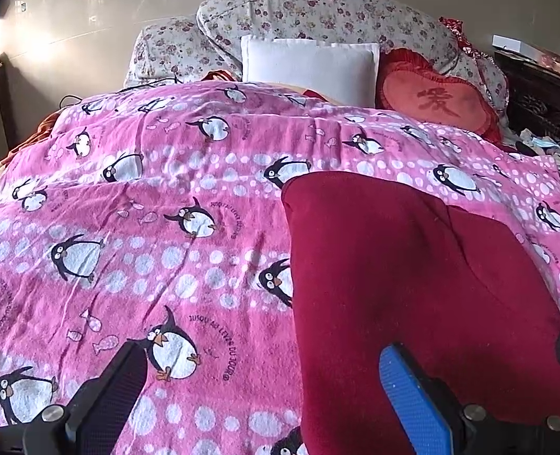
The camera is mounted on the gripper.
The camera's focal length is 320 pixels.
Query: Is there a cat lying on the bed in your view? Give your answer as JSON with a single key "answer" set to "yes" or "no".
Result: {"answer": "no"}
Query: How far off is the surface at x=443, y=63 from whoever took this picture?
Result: 89.5 centimetres
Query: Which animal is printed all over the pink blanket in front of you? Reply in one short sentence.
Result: The pink blanket is printed with penguins.
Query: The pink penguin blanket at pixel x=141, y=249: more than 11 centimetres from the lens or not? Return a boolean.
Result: True
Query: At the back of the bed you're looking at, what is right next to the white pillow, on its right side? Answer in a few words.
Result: A red, heart-shaped cushion.
